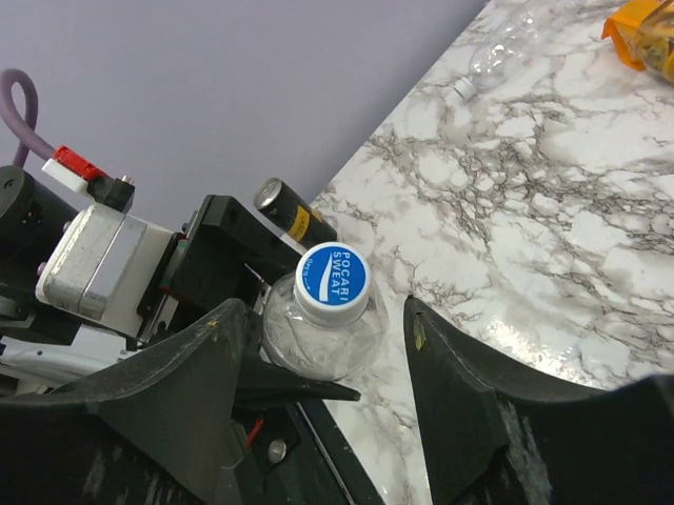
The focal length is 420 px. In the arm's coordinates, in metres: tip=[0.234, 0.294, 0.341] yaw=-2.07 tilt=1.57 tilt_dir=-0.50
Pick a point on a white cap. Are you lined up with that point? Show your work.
White cap: at (331, 291)
Spot straight below the gripper: (332, 316)
Offset right in the picture ≈ 0.001 m
Offset up in the picture ≈ 0.009 m
Picture right, in the arm's axes = (cos(yaw), sin(yaw)) = (cos(-2.07), sin(-2.07)) = (-0.479, -0.878)
Picture up, in the arm's axes = (-sin(yaw), cos(yaw)) = (0.878, -0.479)
Move = offset right × picture right + offset up × picture up = 0.001 × (-0.479, -0.878) + 0.009 × (0.878, -0.479) = (0.007, -0.005) m
Goal = tip + move = (0.234, 0.294) + (0.007, -0.005) = (0.241, 0.289) m
Length of the move = √(0.007² + (-0.005)²) = 0.009 m
Lined up (within 0.02 m)? 0.009 < 0.02, so yes
